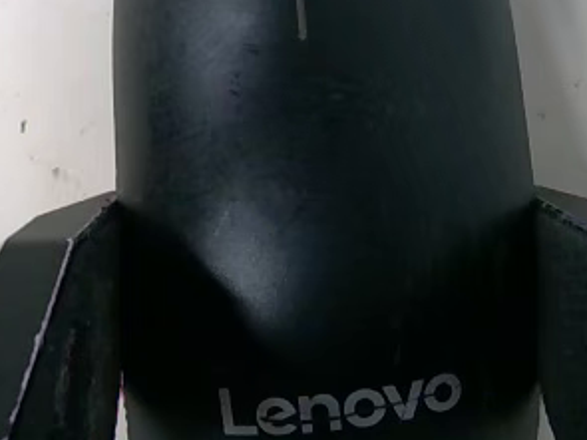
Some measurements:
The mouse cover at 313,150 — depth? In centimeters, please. Around 8.4 cm.
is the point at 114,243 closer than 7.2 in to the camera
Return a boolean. True
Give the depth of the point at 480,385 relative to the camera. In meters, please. Around 0.085 m.
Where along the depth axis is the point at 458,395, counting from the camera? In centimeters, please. Around 8.3 cm.
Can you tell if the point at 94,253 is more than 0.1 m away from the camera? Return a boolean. False
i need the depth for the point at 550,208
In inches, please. Around 3.5 in.
